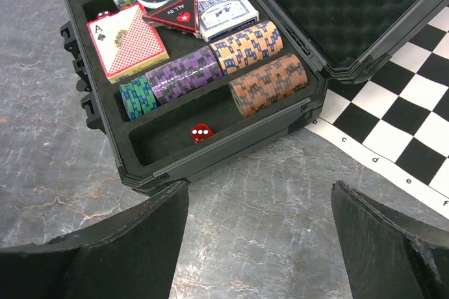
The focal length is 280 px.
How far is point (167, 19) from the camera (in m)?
0.295
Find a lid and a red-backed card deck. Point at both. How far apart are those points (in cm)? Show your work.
Lid: pixel (343, 25), depth ≈ 28.4 cm
Red-backed card deck: pixel (130, 49), depth ≈ 29.0 cm
Difference in the image plane ≈ 22.0 cm
Depth difference = 29.0 − 28.4 = 0.6 cm
Total distance = √(difference in the image plane² + depth difference²) = √(22.0² + 0.6²) = 22.0 cm
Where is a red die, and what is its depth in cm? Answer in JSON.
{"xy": [201, 132], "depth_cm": 26.1}
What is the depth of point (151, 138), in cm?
27.8
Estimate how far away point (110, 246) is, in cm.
7.2
